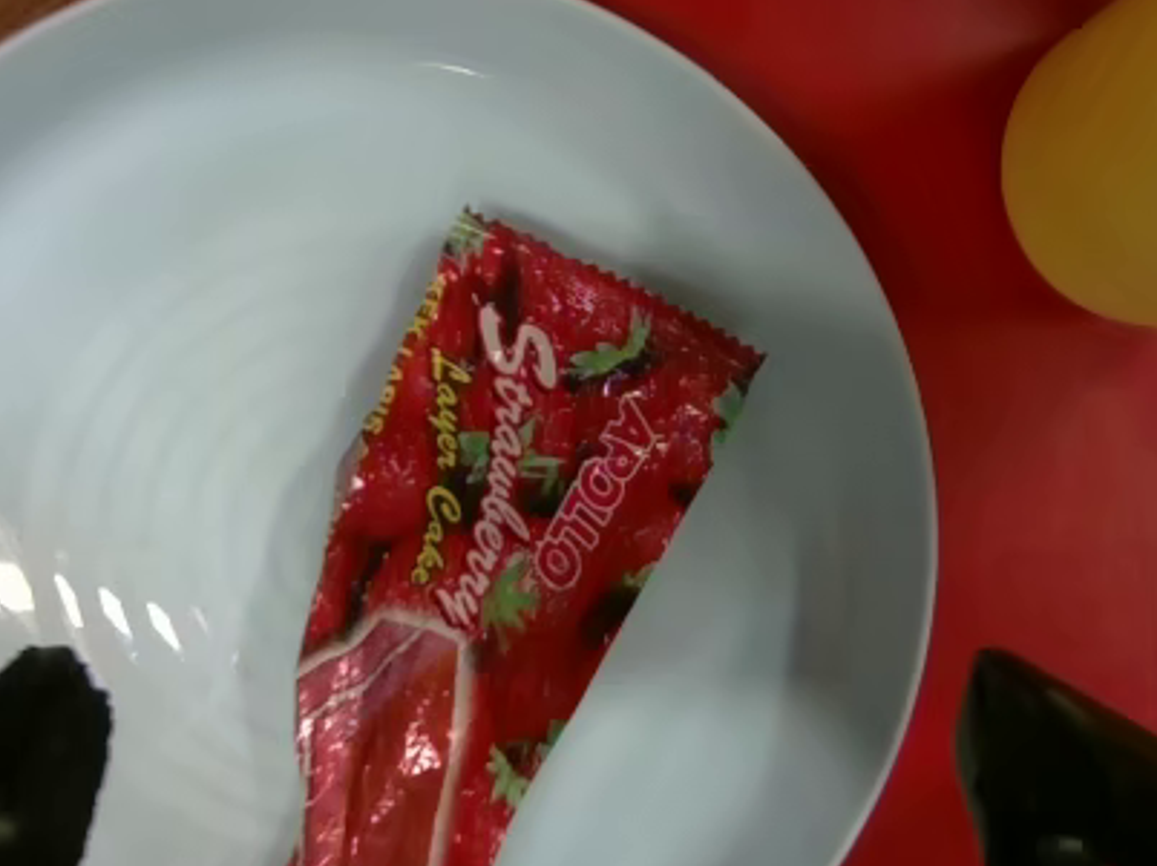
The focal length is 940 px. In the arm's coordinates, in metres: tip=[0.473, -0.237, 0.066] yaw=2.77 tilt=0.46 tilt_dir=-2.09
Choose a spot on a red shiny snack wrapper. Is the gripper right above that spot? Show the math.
Red shiny snack wrapper: pixel (545, 430)
Going straight down, the gripper lands at: (501, 574)
Gap right in the image ≈ 0.007 m
Gap up in the image ≈ 0.023 m
Image right, in the arm's axes = (cos(yaw), sin(yaw)) = (cos(2.77), sin(2.77)) = (-0.932, 0.363)
Image up, in the arm's axes = (-sin(yaw), cos(yaw)) = (-0.363, -0.932)
Move = gap right × image right + gap up × image up = 0.007 × (-0.932, 0.363) + 0.023 × (-0.363, -0.932) = (-0.015, -0.019) m
Target = tip + move = (0.473, -0.237) + (-0.015, -0.019) = (0.458, -0.256) m
Distance to move = √((-0.015)² + (-0.019)²) = 0.024 m
Lined up (within 0.02 m)? 0.024 ≥ 0.02, so no
